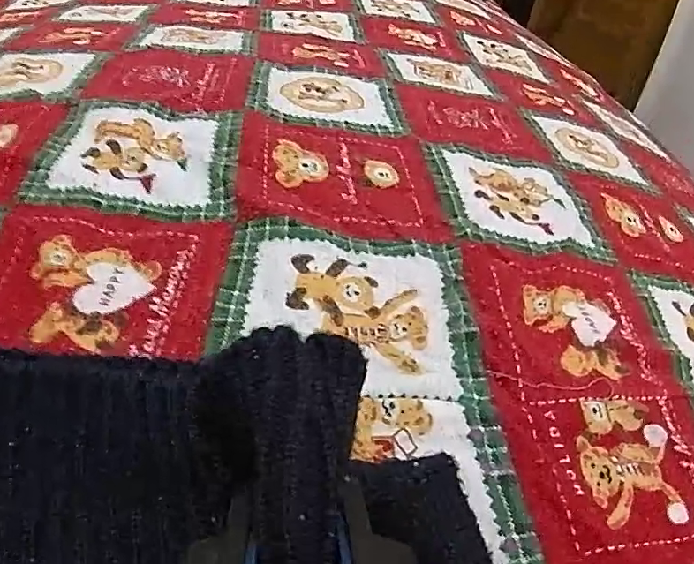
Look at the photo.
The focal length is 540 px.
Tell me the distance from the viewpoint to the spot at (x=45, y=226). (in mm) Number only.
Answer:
186
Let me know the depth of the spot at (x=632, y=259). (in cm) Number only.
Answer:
25.7
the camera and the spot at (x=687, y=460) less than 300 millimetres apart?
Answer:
Yes.
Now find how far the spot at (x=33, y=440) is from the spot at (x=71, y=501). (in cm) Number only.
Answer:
2.0
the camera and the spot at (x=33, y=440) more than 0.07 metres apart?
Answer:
Yes.
